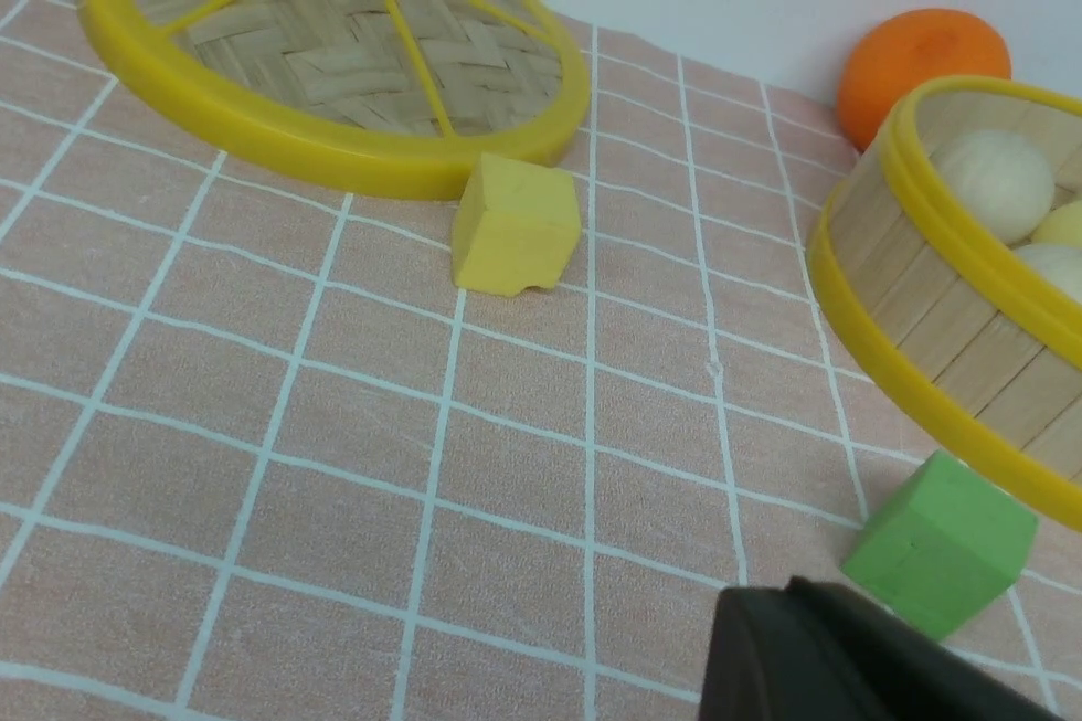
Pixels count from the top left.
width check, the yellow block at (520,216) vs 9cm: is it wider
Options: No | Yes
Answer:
No
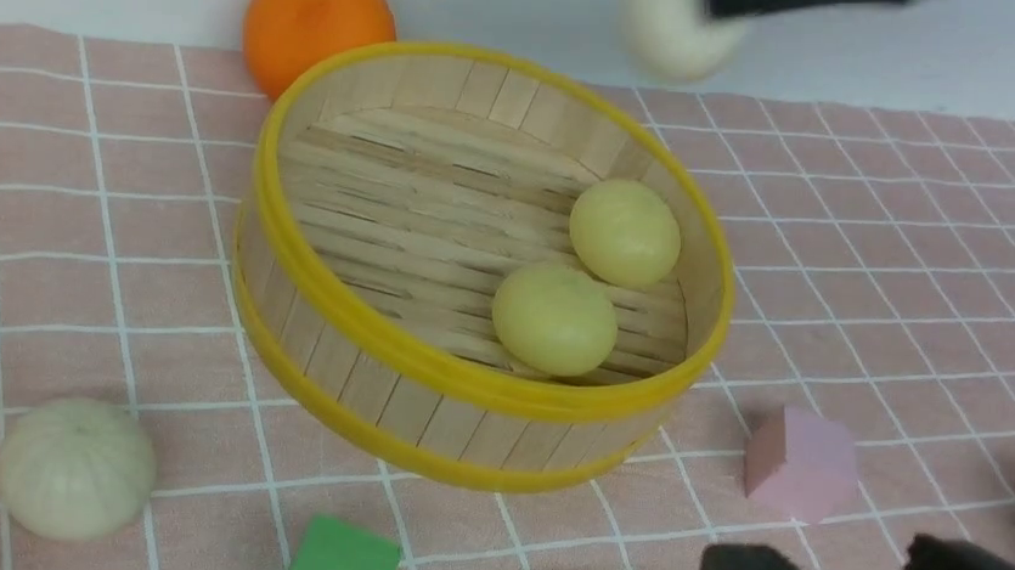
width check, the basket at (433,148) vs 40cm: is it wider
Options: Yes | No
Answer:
No
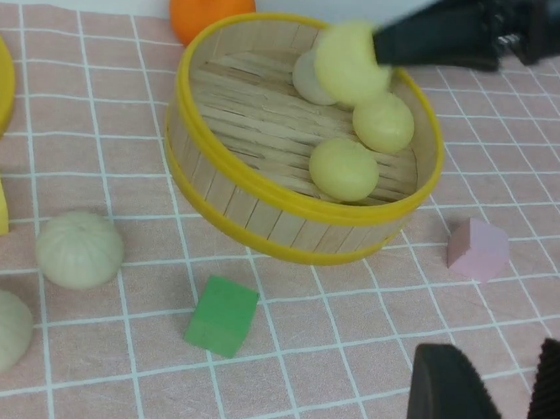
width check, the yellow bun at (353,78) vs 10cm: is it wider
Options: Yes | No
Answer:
No
